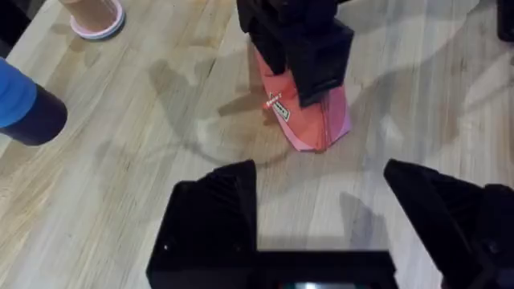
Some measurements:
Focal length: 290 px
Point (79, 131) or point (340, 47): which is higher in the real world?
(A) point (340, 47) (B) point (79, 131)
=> A
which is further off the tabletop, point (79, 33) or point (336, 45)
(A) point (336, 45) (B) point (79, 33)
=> A
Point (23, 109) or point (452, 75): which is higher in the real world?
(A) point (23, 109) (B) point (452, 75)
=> A
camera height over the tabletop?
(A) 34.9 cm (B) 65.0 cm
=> A
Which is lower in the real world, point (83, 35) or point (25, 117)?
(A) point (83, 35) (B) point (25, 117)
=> A
